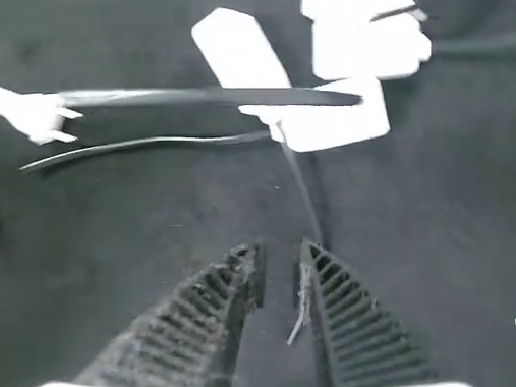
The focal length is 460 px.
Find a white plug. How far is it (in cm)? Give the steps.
Position in the image: (35, 115)
Endpoints: (18, 130), (40, 94)
Size in pixels = √((40 − 18)² + (130 − 94)²) = 42 px
True size ≈ 2.3 cm
Depth = focal length × true size ÷ size in pixels = 460 × 2.3 ÷ 42 = 25.2 cm
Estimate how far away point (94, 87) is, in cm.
24.8
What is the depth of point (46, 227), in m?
0.254
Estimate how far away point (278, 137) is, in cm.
25.1
